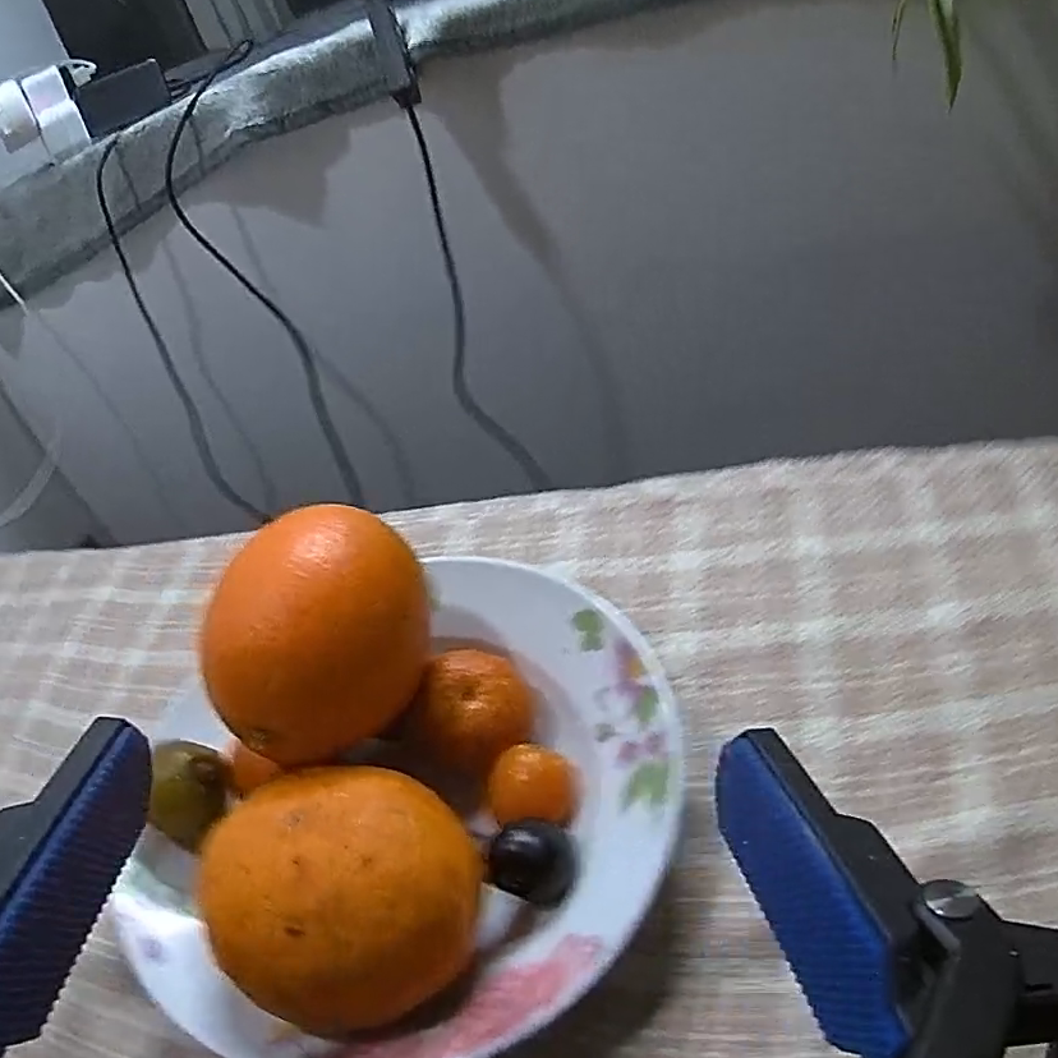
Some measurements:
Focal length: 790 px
Q: Which direction, right or left, would you tug the large orange seen at [318, 615] to get it farther from the middle of the image?
A: left
Q: Does a leftward nudge carry the large orange seen at [318, 615] toward the centre or away from the centre of the image?
A: away from the centre
